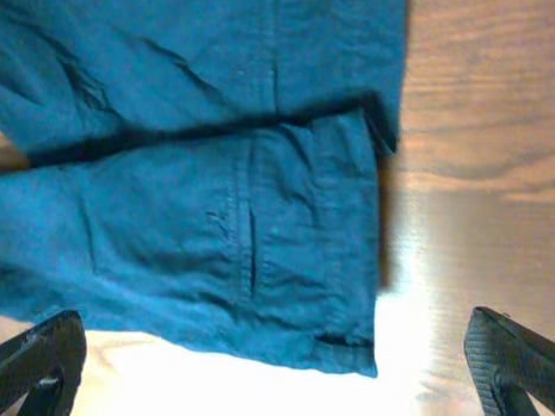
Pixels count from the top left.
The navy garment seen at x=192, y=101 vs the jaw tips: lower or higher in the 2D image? higher
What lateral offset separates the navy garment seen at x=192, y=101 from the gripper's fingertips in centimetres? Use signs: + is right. -7.2
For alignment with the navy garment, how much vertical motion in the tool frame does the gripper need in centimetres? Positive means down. -0.8
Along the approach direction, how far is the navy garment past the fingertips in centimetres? 27.5
